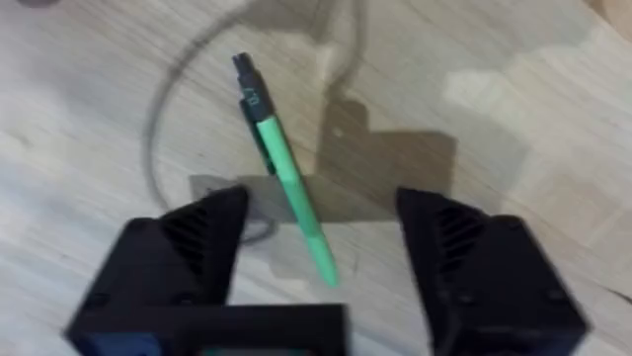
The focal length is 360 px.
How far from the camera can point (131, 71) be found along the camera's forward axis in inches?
7.16

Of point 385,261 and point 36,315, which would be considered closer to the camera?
point 385,261

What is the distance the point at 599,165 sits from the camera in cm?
19.9

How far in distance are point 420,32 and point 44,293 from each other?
11.04 inches

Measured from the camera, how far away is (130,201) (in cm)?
21.1

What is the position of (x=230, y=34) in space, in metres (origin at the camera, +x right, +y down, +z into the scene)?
(-0.043, -0.067, 0.174)

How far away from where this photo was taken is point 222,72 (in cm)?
18.2

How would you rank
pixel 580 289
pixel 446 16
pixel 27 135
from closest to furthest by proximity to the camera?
1. pixel 446 16
2. pixel 27 135
3. pixel 580 289

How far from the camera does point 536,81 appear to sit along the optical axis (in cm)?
18.2

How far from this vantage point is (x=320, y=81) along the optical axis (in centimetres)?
18.3

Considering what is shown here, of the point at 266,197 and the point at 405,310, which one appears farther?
the point at 405,310

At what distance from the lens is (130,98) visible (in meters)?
0.187

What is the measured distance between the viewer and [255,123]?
0.185 m

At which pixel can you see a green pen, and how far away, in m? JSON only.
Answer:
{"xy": [286, 178], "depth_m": 0.197}

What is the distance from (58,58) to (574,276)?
32.0cm

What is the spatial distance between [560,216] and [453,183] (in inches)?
2.71

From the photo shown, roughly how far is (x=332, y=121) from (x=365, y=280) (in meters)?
0.107

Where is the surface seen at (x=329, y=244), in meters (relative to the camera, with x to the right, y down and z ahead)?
(0.005, 0.044, 0.222)
